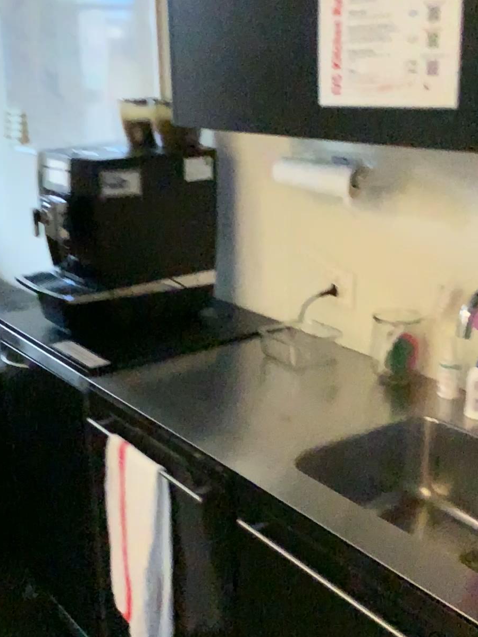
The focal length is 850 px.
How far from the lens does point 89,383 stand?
195 cm

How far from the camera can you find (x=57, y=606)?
2511mm

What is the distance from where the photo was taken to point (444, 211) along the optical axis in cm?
177

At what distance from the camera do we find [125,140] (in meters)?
2.42

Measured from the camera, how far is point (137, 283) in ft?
7.16

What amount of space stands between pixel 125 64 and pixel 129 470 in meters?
1.49

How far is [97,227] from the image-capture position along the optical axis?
7.10 feet

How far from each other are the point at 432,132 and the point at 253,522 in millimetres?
713

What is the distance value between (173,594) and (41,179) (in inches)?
80.5

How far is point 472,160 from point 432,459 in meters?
0.59

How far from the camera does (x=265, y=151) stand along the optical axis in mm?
2231

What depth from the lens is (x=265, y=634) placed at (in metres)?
1.51

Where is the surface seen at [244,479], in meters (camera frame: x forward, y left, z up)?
(1.48, -0.01, -0.28)

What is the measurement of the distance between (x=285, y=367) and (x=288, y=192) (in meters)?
0.46

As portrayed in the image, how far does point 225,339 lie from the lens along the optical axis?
2231 millimetres

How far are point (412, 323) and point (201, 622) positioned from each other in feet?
2.60

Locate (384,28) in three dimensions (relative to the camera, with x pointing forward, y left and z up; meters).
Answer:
(1.35, -0.23, 0.46)

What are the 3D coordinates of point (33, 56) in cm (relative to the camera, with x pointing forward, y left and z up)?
(329, 79, 101)
